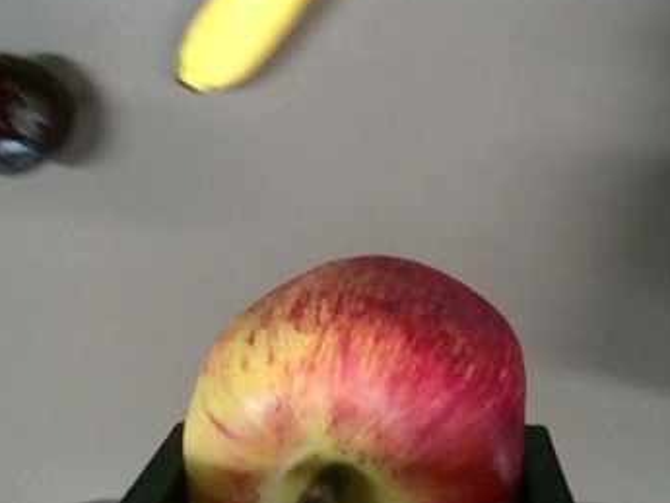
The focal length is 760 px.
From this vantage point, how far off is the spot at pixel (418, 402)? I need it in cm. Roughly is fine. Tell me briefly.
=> Maybe 12 cm.
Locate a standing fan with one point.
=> I can't spot any standing fan.
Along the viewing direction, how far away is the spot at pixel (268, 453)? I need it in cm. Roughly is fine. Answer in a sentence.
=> It's roughly 13 cm from the lens.
